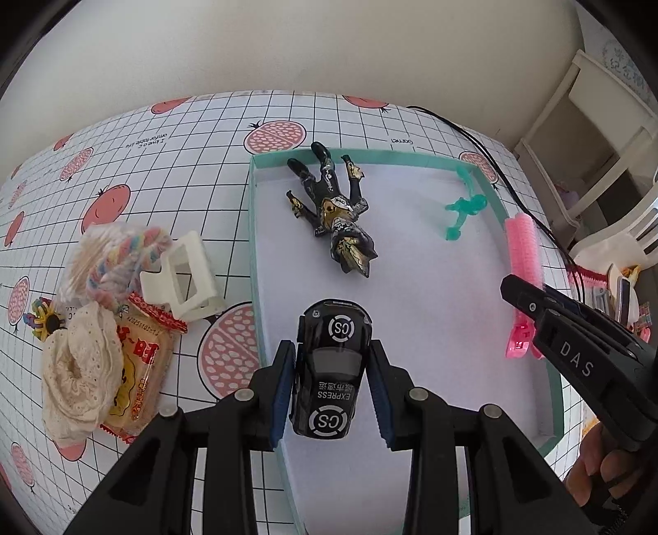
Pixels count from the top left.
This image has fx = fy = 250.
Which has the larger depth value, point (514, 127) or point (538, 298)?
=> Point (514, 127).
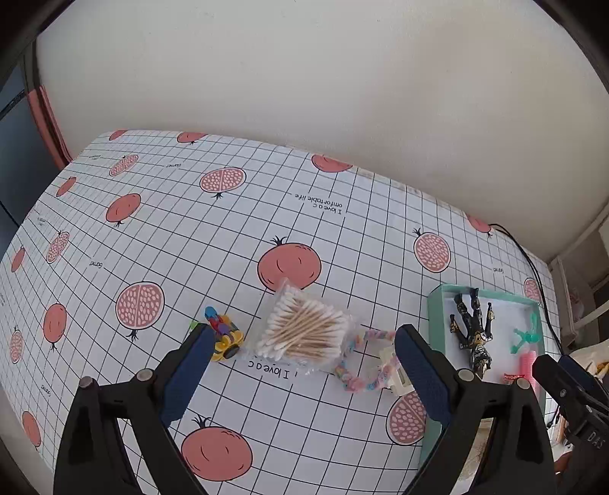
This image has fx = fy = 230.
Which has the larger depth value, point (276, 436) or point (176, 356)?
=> Point (276, 436).
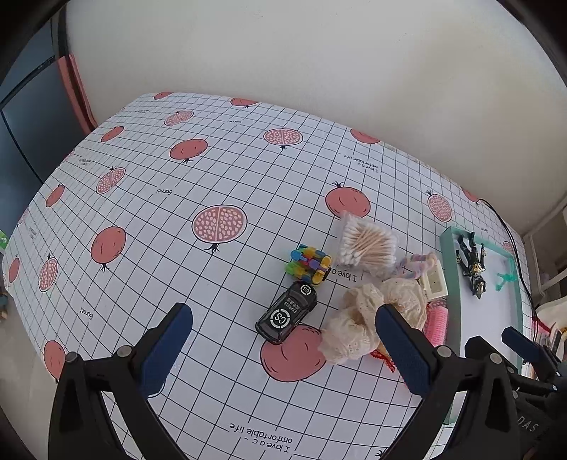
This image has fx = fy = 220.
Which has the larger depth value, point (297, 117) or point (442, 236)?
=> Point (297, 117).
